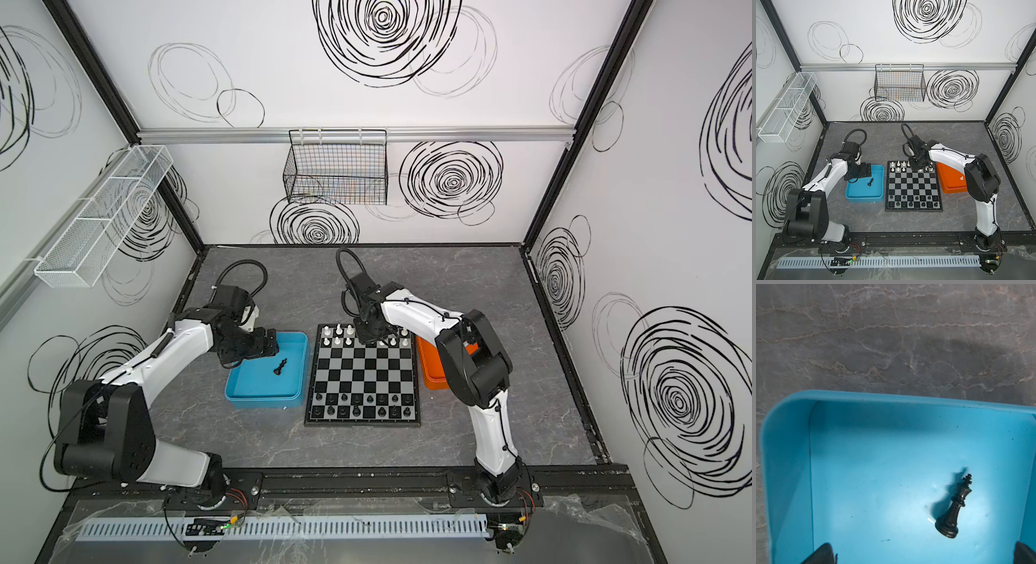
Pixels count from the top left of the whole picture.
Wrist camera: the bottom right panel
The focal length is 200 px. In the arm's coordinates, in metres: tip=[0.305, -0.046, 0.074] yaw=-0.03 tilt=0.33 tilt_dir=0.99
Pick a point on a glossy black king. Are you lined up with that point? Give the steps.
Glossy black king: pixel (956, 507)
Spot straight below the gripper: (908, 491)
Error right in the picture ≈ 0.037 m
Error up in the picture ≈ -0.011 m
Picture right, in the arm's axes = (cos(yaw), sin(yaw)) = (cos(-0.03), sin(-0.03)) = (1.000, -0.030)
Picture up, in the arm's axes = (-sin(yaw), cos(yaw)) = (0.030, 1.000)
Move = error right * picture right + error up * picture up = 0.037 * (1.000, -0.030) + (-0.011) * (0.030, 1.000) = (0.037, -0.012) m
Goal = tip + move = (0.305, -0.046) + (0.037, -0.012) = (0.342, -0.058) m
Distance to move = sqrt(0.037^2 + (-0.012)^2) = 0.039 m
Lined up (within 0.02 m)? 0.039 >= 0.02, so no
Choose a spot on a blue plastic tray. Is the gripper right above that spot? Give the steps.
Blue plastic tray: pixel (786, 475)
Spot straight below the gripper: (908, 491)
Error right in the picture ≈ -0.068 m
Error up in the picture ≈ 0.032 m
Picture right, in the arm's axes = (cos(yaw), sin(yaw)) = (cos(-0.03), sin(-0.03)) = (1.000, -0.030)
Picture up, in the arm's axes = (-sin(yaw), cos(yaw)) = (0.030, 1.000)
Move = error right * picture right + error up * picture up = -0.068 * (1.000, -0.030) + 0.032 * (0.030, 1.000) = (-0.067, 0.034) m
Goal = tip + move = (0.305, -0.046) + (-0.067, 0.034) = (0.238, -0.012) m
Distance to move = sqrt((-0.067)^2 + 0.034^2) = 0.075 m
Lined up (within 0.02 m)? 0.075 >= 0.02, so no
